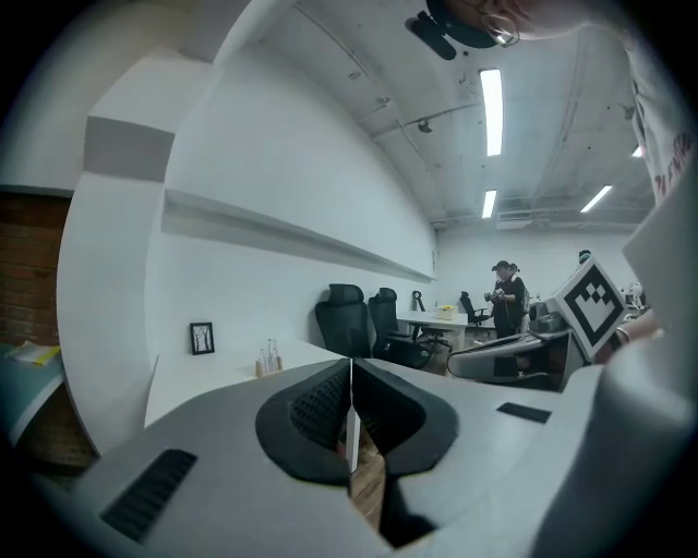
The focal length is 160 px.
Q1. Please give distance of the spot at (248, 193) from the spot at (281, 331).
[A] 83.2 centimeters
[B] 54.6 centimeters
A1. A

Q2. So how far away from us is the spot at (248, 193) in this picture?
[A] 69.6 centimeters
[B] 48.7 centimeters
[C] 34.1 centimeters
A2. A

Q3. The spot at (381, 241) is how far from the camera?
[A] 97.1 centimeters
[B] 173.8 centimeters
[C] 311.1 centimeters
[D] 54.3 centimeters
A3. B

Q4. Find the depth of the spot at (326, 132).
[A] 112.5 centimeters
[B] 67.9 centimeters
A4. A

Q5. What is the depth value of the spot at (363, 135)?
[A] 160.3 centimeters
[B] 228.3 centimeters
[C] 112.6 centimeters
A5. A

